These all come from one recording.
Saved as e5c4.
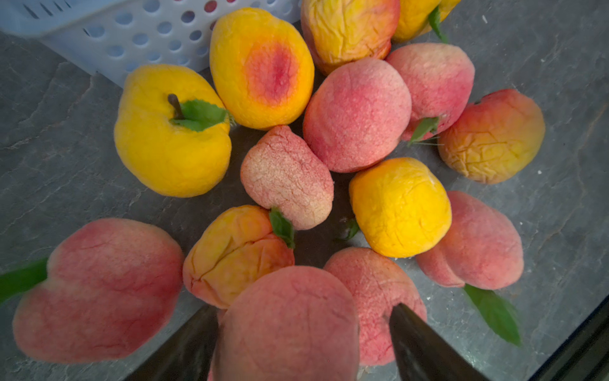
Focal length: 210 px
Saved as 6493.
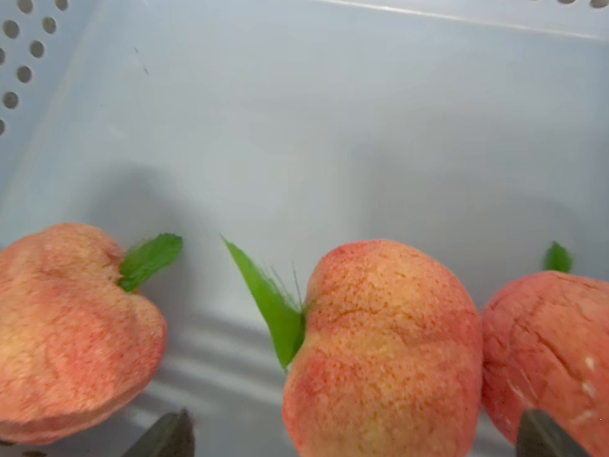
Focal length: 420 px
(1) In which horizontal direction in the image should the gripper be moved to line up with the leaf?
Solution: Left.
